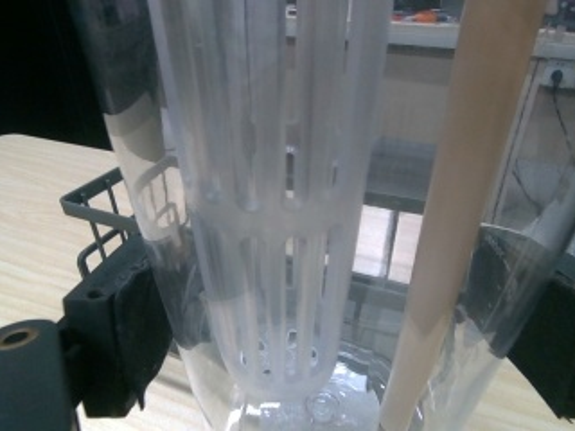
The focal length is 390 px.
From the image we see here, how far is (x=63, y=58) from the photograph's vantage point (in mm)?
1332

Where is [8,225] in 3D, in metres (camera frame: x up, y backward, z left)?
(-0.010, -0.397, 0.284)

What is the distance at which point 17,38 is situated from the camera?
1.200 meters

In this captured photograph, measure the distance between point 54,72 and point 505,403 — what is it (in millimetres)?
1562

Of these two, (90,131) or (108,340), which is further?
(90,131)

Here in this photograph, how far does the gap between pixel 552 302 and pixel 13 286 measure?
0.374m

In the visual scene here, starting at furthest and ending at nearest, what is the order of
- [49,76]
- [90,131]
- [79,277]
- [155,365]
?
1. [90,131]
2. [49,76]
3. [79,277]
4. [155,365]

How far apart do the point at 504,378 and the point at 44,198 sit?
0.476m

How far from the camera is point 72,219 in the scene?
406 millimetres

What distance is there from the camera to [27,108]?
1.266 meters

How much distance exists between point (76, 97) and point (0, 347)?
5.212 feet

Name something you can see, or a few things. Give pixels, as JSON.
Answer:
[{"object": "white slotted strainer insert", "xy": [286, 223]}, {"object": "transparent bottle", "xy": [182, 270]}]

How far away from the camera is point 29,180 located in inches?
18.92

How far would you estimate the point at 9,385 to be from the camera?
5.1 centimetres

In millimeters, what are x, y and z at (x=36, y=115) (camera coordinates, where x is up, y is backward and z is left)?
(331, -1296, 831)

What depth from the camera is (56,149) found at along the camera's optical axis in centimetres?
56.3

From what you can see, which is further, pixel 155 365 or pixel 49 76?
pixel 49 76

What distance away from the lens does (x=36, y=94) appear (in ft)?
4.217
